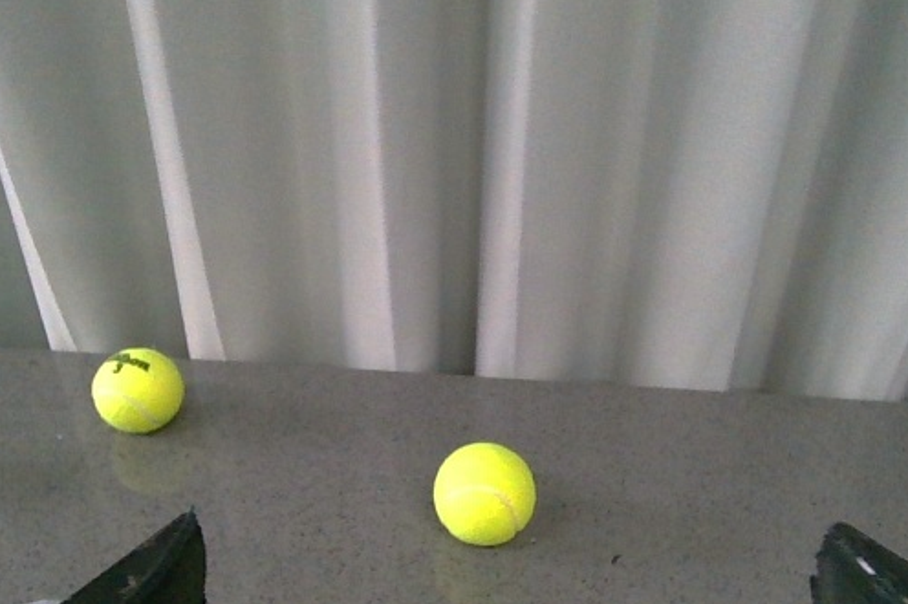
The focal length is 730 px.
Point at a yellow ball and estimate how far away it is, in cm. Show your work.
Pixel: (136, 388)
Opposite edges: (106, 421), (168, 359)
Apparent size = sqrt((168 - 106)^2 + (421 - 359)^2) = 88 px
True size: about 6.8 cm
Distance from the camera = focal length * true size / apparent size = 730 * 6.8 / 88 = 56.4 cm
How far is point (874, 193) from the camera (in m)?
0.59
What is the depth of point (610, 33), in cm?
54.0
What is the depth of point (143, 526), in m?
0.51
